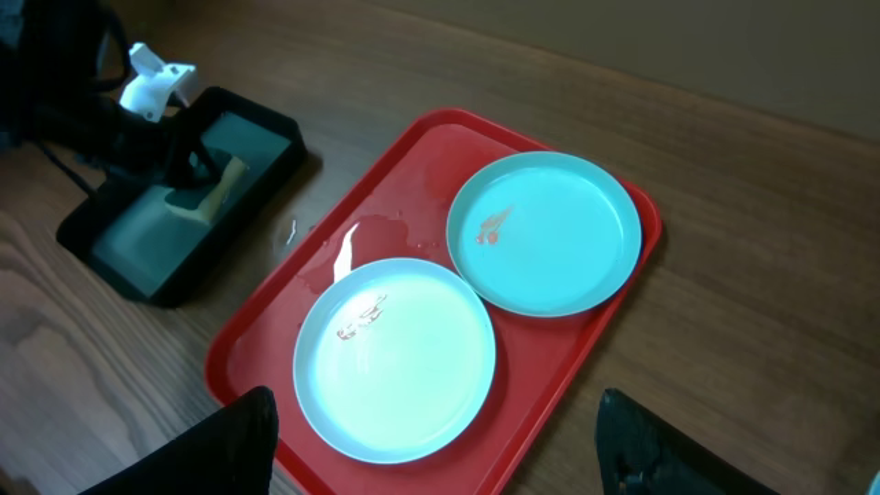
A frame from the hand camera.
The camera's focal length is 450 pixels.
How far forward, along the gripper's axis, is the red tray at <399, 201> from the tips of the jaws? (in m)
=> 0.402
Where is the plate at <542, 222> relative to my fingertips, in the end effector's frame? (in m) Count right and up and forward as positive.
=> (0.106, -0.096, 0.353)
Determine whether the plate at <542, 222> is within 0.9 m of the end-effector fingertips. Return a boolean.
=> True
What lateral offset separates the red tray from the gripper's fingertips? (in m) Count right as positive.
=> -0.044
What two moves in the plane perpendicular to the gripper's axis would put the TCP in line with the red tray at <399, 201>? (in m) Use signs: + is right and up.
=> (-0.044, -0.091)
